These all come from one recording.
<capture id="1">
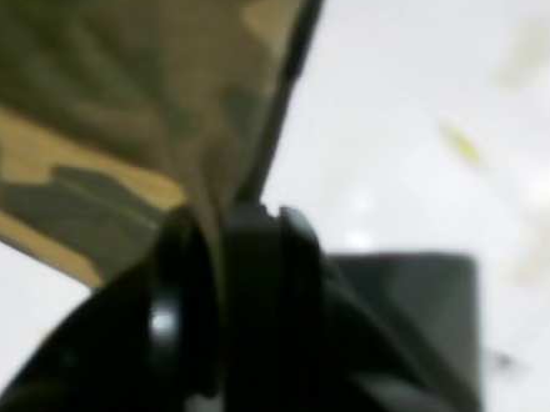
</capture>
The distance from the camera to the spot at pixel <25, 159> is 150 mm.
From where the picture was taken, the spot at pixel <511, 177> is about 118 mm away.
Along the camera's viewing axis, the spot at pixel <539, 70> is 117 mm out.
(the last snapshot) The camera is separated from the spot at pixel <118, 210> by 140 mm.
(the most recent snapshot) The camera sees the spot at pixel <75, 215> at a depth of 145 mm.
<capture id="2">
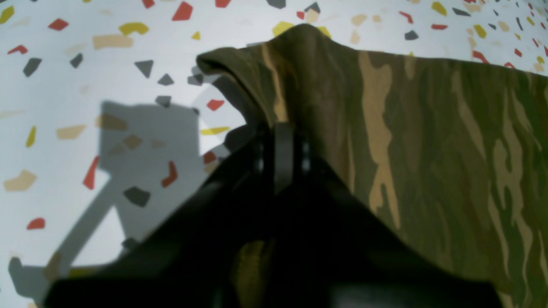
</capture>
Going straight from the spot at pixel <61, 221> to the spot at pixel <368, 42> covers 202 mm.
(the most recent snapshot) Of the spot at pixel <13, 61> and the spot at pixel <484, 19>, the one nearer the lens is the spot at pixel <13, 61>.
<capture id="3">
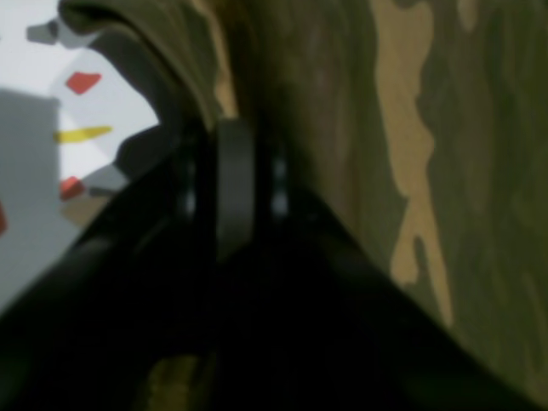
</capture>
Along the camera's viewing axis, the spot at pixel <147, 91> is 127 mm out.
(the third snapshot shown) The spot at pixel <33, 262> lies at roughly 114 mm from the camera.
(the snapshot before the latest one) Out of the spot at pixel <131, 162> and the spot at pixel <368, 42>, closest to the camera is the spot at pixel <131, 162>.
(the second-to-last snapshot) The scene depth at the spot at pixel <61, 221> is 109 mm.
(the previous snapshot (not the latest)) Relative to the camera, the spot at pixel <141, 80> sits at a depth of 126 mm.
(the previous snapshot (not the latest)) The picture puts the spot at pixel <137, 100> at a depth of 124 mm.
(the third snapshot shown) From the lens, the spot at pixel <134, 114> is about 125 mm away.
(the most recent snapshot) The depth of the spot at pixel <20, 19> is 121 mm.
